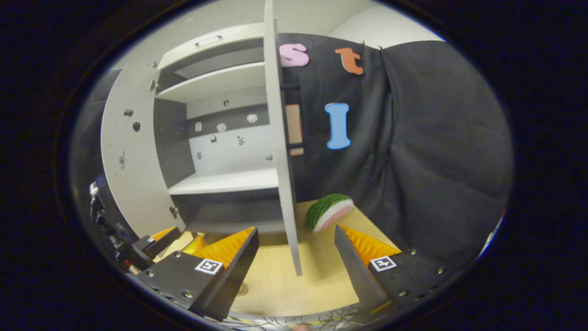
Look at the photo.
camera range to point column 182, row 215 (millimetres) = 506
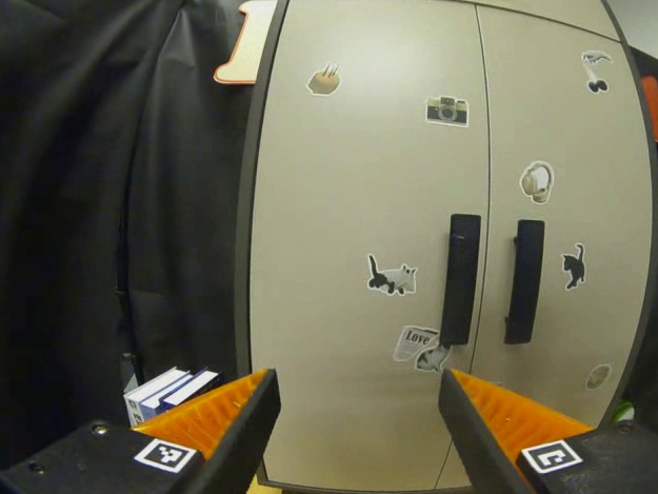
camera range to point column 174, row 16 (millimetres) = 613
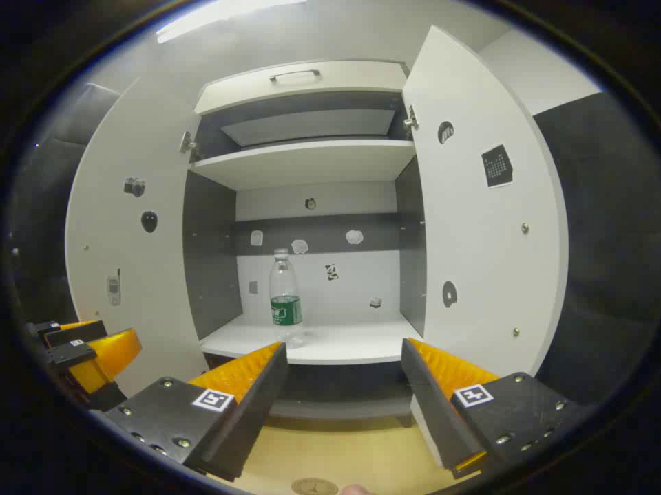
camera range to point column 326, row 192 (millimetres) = 668
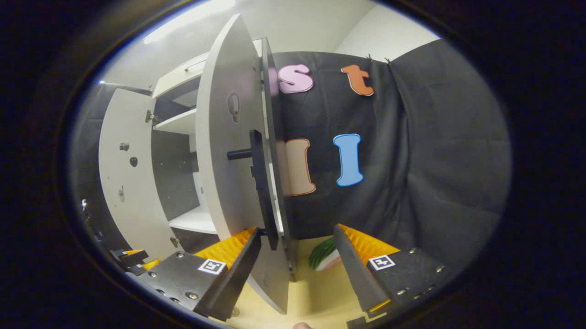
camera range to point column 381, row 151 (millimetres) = 701
